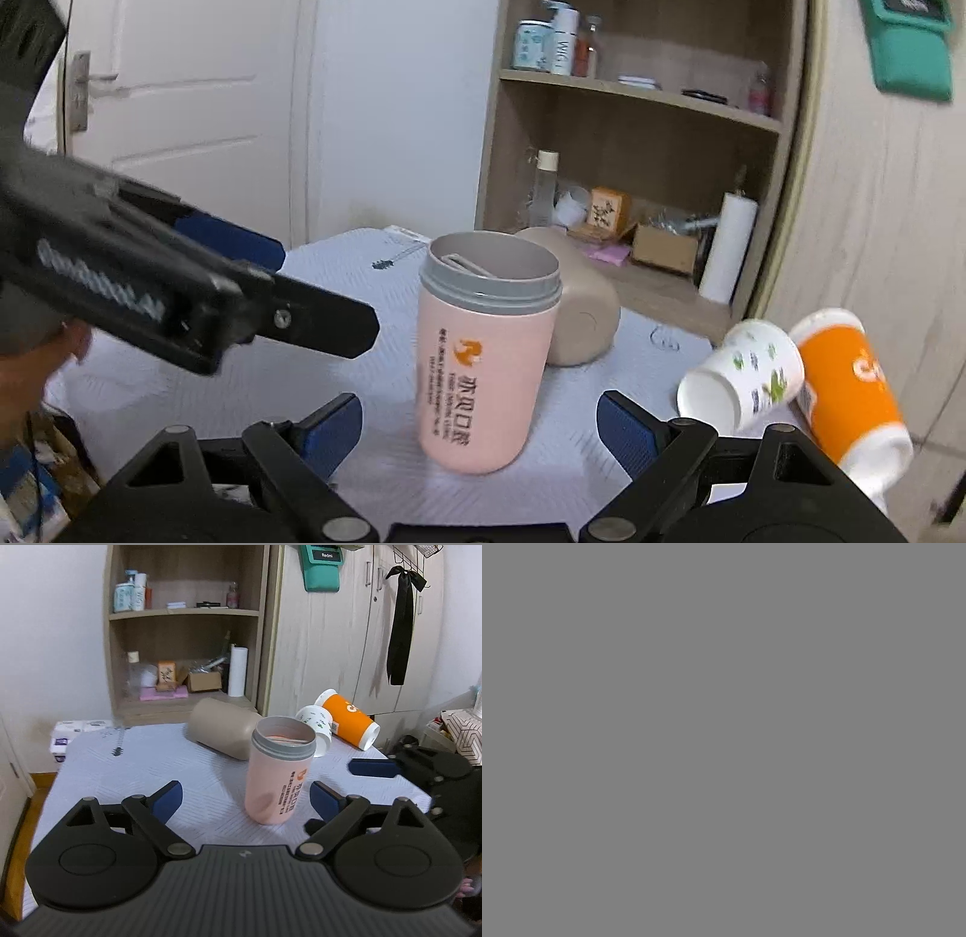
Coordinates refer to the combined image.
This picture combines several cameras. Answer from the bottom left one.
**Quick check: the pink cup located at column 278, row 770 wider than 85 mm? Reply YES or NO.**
NO

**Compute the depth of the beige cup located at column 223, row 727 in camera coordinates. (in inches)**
13.0 in

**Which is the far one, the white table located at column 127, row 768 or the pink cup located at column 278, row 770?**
the white table

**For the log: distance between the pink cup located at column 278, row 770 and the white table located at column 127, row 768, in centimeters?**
23.5 cm

